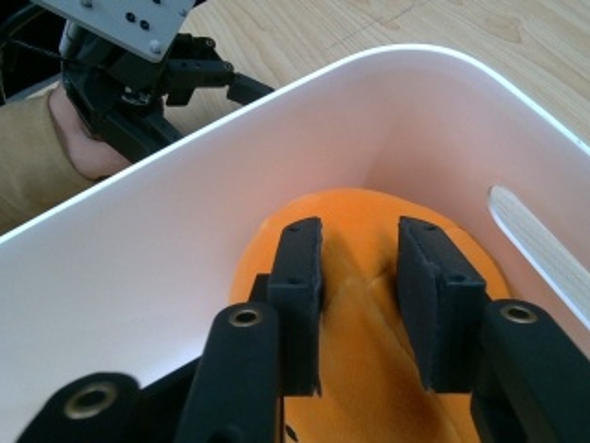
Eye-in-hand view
- the orange toy at <351, 207> distance from viewpoint: 142 mm.
- deeper of pixel <229, 56> and pixel <502, 412>: Pixel <229, 56>.
- camera depth of pixel <109, 96>: 247 mm.
